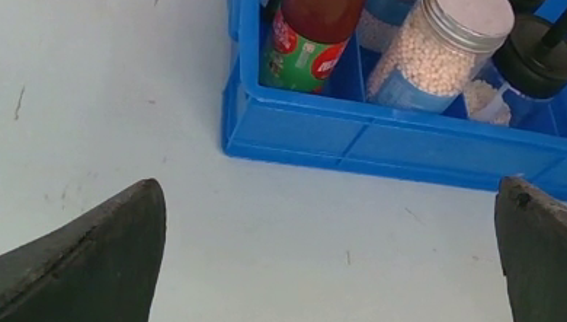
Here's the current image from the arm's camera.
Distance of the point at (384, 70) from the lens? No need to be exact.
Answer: 41 centimeters
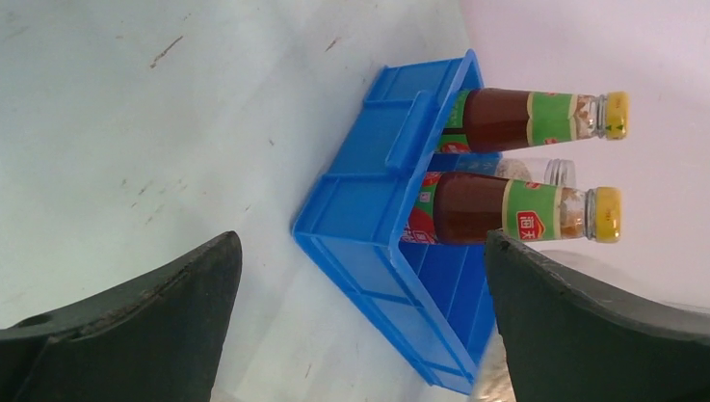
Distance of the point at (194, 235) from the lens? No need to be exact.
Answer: 23 centimeters
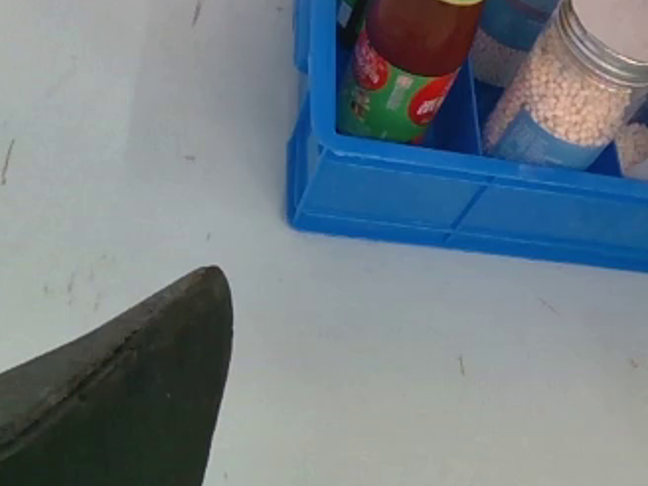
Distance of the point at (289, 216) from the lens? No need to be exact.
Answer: 44 centimeters
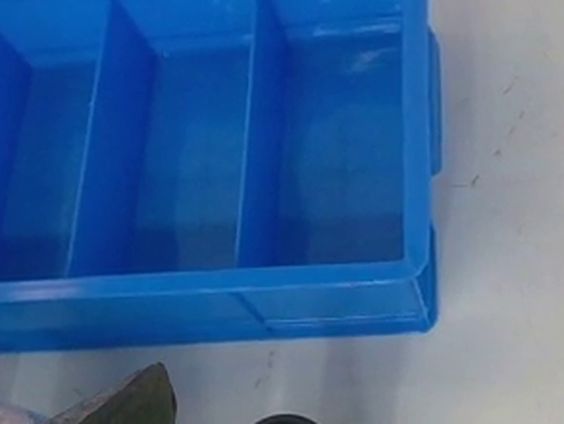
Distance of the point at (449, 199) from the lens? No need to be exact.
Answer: 44 centimeters
